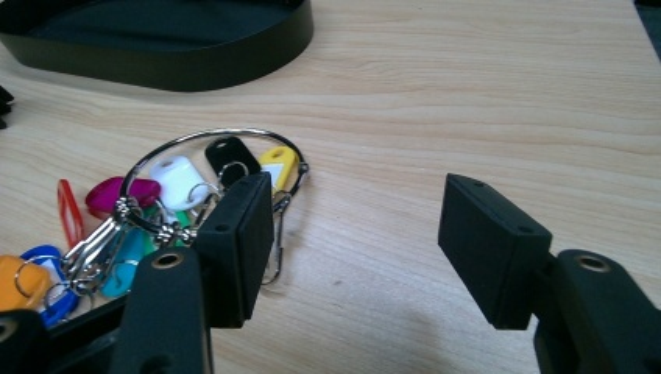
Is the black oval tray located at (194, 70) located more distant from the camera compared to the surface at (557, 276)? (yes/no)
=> Yes
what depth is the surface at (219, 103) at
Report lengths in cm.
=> Around 22.2 centimeters
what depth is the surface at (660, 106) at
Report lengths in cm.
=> Around 18.2 centimeters
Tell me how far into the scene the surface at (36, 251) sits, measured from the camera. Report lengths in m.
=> Around 0.153 meters
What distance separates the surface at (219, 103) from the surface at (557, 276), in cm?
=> Around 20.9 centimeters
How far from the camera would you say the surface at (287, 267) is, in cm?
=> Around 14.0 centimeters
